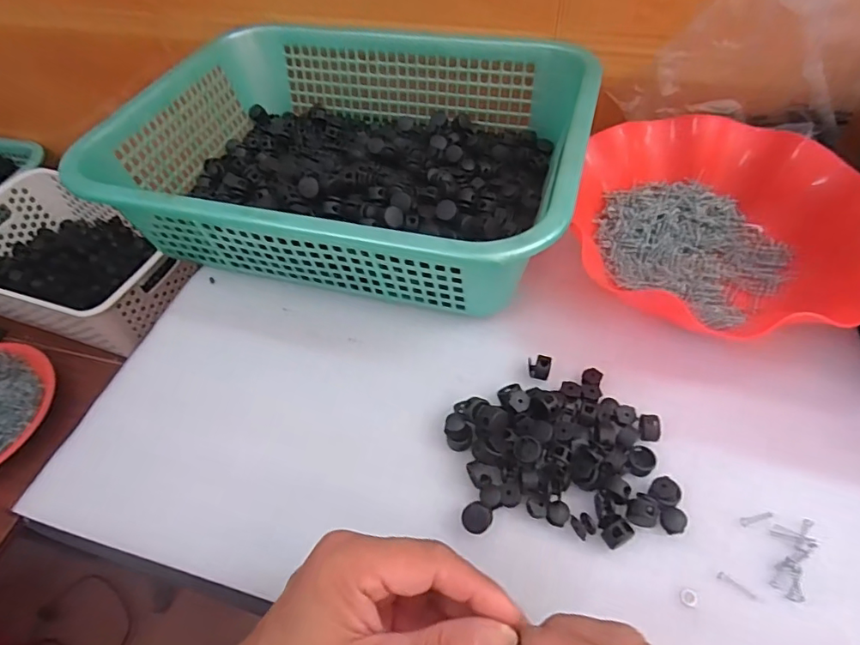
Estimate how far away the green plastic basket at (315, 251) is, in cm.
45.3
